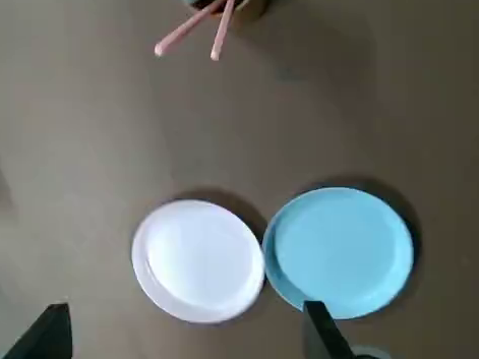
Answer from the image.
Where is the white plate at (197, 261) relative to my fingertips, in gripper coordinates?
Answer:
Left by 1.3 cm, down by 12.4 cm, forward by 38.8 cm
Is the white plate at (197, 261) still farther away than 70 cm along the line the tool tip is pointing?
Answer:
No
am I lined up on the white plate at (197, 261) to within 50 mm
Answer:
No
